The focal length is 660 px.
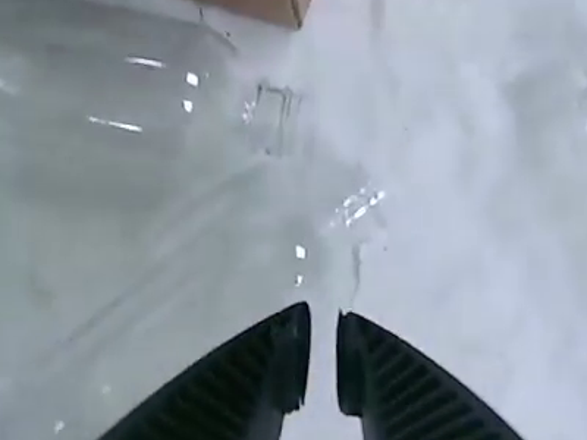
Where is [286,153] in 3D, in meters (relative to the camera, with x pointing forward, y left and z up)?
(0.203, 0.002, 0.020)

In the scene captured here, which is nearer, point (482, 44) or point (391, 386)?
point (391, 386)

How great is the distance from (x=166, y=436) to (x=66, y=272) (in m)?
0.12

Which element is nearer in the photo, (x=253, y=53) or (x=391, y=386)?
(x=391, y=386)

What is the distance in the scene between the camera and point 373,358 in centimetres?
11.9

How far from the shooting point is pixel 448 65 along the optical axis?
0.20m

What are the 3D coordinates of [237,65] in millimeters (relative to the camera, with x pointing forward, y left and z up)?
(206, 17, 48)

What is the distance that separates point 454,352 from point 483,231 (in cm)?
3.8

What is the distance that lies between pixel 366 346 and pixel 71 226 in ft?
0.39

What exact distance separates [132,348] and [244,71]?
9.1cm

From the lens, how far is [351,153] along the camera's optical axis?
0.660 feet

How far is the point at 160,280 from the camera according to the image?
0.674 feet

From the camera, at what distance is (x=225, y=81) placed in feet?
0.68

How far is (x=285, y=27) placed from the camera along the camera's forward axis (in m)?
0.20

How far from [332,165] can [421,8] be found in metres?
0.06

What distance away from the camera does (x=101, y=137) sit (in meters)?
0.21

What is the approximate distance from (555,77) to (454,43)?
1.28 inches

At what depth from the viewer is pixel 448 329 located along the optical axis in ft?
0.64

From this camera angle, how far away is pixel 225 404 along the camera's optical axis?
0.10 metres

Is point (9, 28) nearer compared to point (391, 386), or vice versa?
point (391, 386)

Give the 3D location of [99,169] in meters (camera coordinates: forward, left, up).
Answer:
(0.209, 0.059, 0.015)
